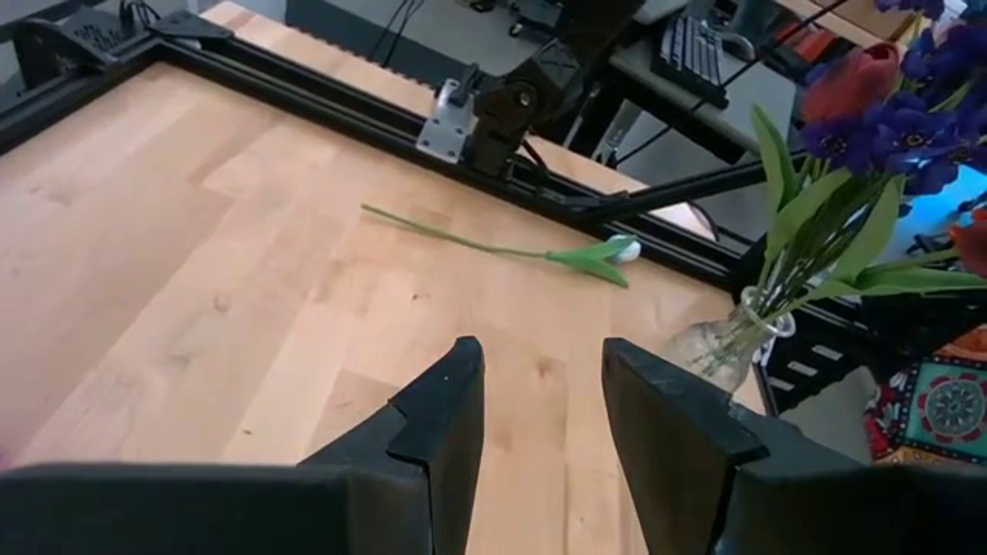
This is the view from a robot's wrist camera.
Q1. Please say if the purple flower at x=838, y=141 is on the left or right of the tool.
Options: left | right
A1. right

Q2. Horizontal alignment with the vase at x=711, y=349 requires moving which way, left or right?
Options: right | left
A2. right

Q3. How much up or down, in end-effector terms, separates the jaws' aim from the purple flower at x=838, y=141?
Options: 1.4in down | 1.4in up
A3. 1.4in up

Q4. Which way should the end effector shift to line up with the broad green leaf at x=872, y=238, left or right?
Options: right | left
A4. right

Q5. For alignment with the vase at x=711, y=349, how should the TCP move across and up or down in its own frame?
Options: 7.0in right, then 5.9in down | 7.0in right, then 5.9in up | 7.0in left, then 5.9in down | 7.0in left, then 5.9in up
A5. 7.0in right, then 5.9in down

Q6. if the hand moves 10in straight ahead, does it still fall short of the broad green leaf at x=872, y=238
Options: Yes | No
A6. No

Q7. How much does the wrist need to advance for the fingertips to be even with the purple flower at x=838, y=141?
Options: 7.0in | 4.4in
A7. 7.0in

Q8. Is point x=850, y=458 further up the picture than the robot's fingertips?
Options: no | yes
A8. no

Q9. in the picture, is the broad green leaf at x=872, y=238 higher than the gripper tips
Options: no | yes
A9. yes

